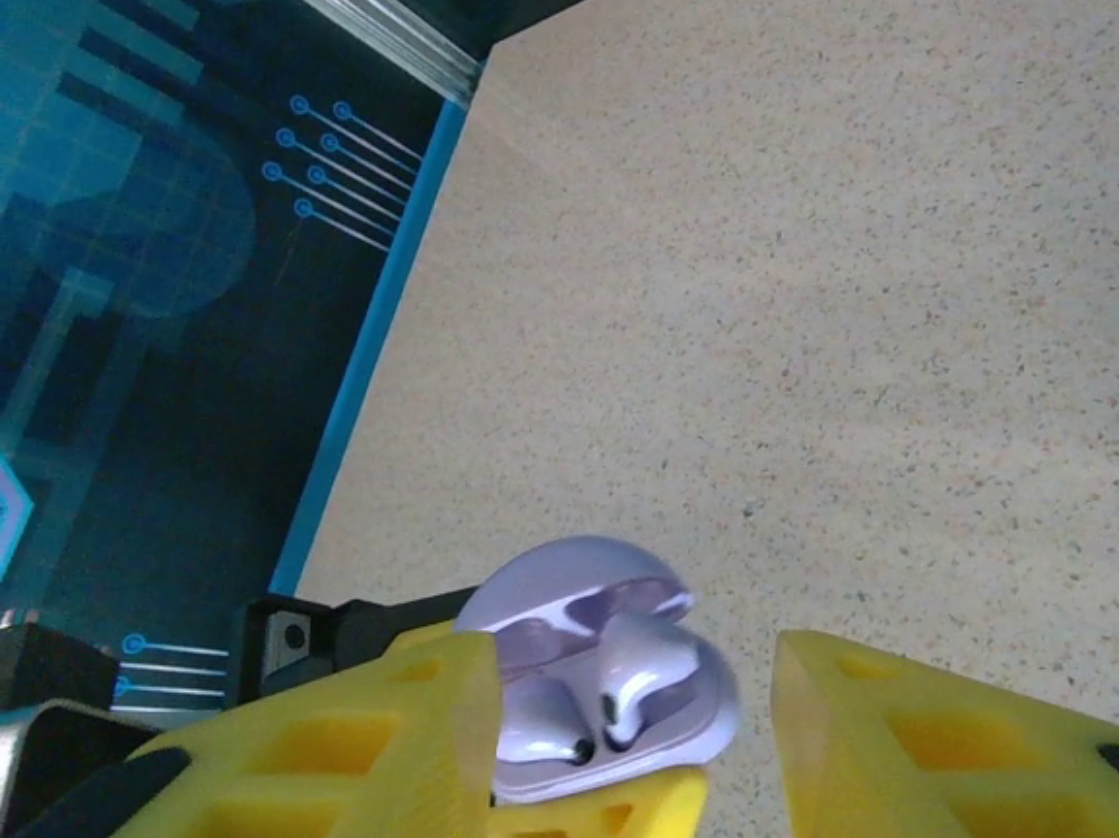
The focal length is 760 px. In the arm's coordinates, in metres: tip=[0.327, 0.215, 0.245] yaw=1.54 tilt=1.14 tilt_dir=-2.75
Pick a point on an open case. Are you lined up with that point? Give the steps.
Open case: at (604, 679)
Where the gripper would land if it went straight down: (1115, 756)
Gap right in the image ≈ -0.029 m
Gap up in the image ≈ 0.004 m
Image right, in the arm's axes = (cos(yaw), sin(yaw)) = (cos(1.54), sin(1.54)) = (0.031, 1.000)
Image up, in the arm's axes = (-sin(yaw), cos(yaw)) = (-1.000, 0.031)
Move = gap right · image right + gap up · image up = -0.029 · (0.031, 1.000) + 0.004 · (-1.000, 0.031) = (-0.005, -0.029) m
New position = tip + move = (0.327, 0.215) + (-0.005, -0.029) = (0.322, 0.186) m
Length of the move = √((-0.005)² + (-0.029)²) = 0.029 m
Lined up (within 0.02 m)? 0.029 ≥ 0.02, so no
